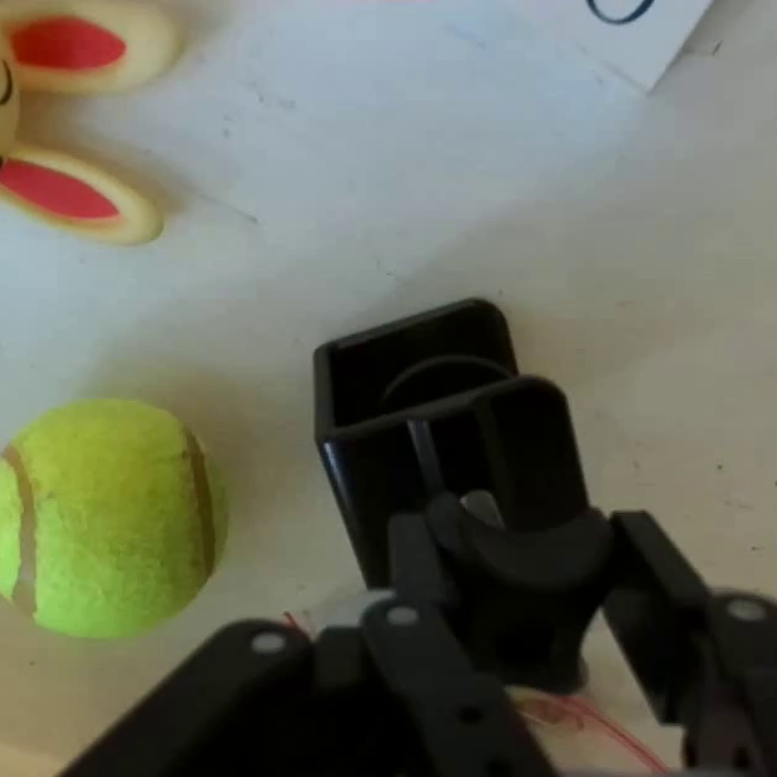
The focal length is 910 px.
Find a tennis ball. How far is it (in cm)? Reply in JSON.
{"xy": [100, 517], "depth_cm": 21.0}
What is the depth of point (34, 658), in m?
0.287
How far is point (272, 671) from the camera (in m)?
0.112
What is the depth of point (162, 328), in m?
0.251
